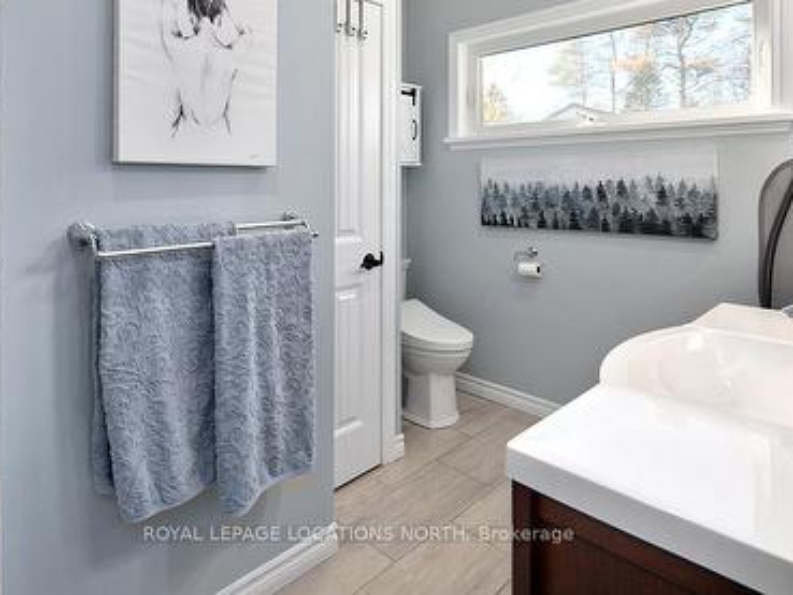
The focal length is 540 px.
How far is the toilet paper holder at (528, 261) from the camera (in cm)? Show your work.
Endpoints: (530, 247), (529, 279)
Real size: about 16.3 cm
Apparent size = sqrt((530 - 529)^2 + (279 - 247)^2) = 32 px
Depth = focal length * real size / apparent size = 540 * 16.3 / 32 = 275.1 cm
